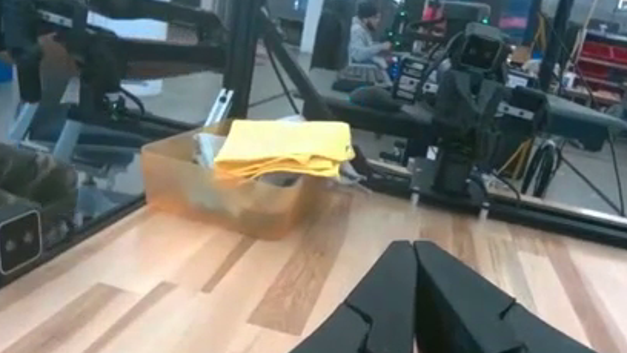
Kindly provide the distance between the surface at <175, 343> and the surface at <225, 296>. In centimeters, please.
roughly 7.2 cm
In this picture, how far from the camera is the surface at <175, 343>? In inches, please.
roughly 14.9 in
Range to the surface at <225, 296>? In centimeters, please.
roughly 44.4 cm
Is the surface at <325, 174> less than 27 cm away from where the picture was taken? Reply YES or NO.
NO
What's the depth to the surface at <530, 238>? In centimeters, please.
roughly 69.4 cm
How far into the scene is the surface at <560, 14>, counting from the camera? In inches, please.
roughly 61.5 in
